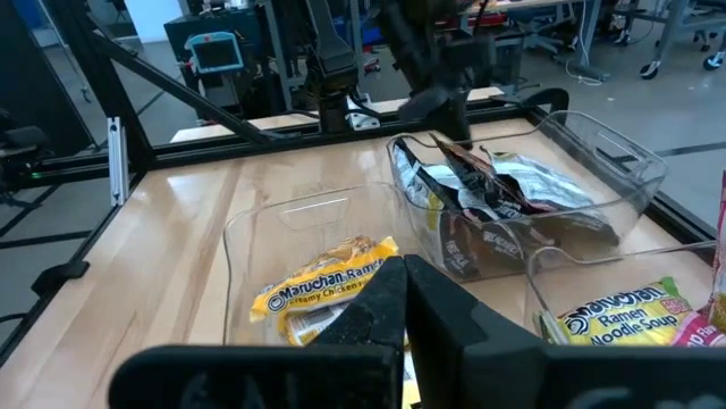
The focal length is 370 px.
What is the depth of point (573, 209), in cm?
34.7
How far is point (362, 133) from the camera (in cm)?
69.0
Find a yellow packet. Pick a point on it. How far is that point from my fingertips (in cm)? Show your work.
Where the fingertips would meet: pixel (399, 269), depth ≈ 10.9 cm
Yellow packet: pixel (326, 283), depth ≈ 29.1 cm
Ahead = object depth − fingertip depth = 29.1 − 10.9 = 18.2 cm
Right of the fingertips ≈ -4.1 cm
Down from the fingertips ≈ 4.2 cm
Distance = √(ahead² + right² + down²) = √(18.2² + (-4.1)² + 4.2²) = 19.1 cm
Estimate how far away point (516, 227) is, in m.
0.333
